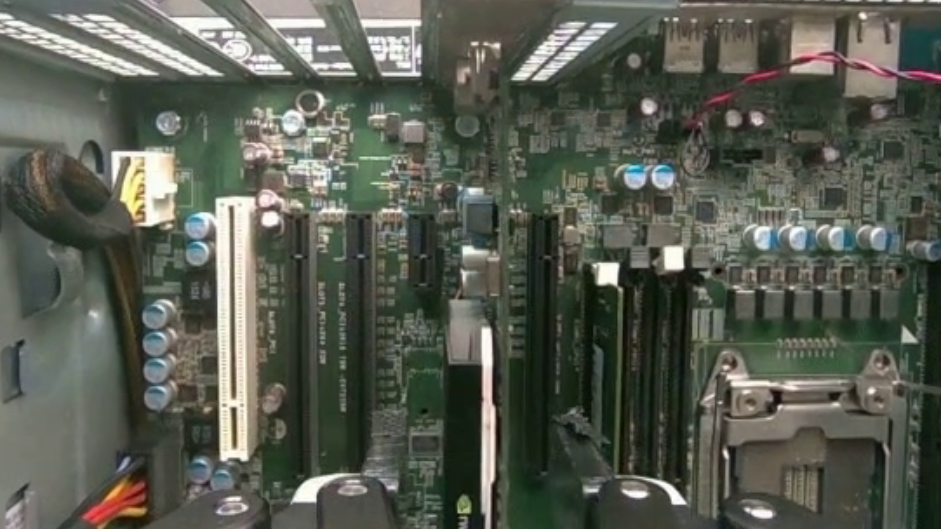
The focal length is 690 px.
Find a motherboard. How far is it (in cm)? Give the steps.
Location: (691, 277)
Endpoints: (147, 378), (924, 283)
Apparent size = sqrt((924 - 147)**2 + (378 - 283)**2) = 783 px
Actual size ~ 27.2 cm
Depth = focal length * actual size / apparent size = 690 * 27.2 / 783 = 24.0 cm
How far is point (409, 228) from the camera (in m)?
0.232
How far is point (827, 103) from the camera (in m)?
0.236
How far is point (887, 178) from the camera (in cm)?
23.9
